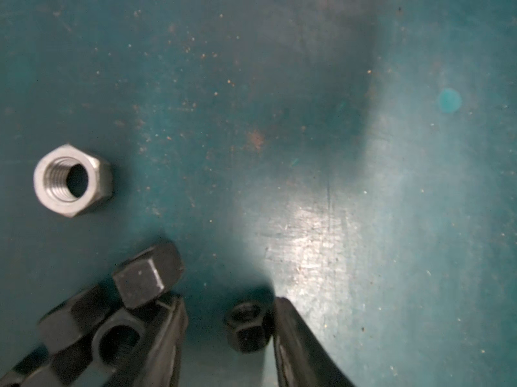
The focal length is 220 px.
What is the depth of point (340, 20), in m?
0.10
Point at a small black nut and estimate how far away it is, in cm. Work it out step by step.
Location: (74, 319)
Opposite edges: (64, 302), (86, 335)
Apparent span = sqrt((86 - 64)**2 + (335 - 302)**2) = 40 px
Actual span ~ 1.3 cm
Depth = focal length * actual span / apparent span = 220 * 1.3 / 40 = 7.2 cm
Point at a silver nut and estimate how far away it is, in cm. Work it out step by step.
Location: (54, 195)
Opposite edges: (59, 213), (86, 152)
Apparent span = sqrt((86 - 59)**2 + (213 - 152)**2) = 67 px
Actual span ~ 2.3 cm
Depth = focal length * actual span / apparent span = 220 * 2.3 / 67 = 7.6 cm
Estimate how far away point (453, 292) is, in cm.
10.3
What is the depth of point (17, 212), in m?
0.09
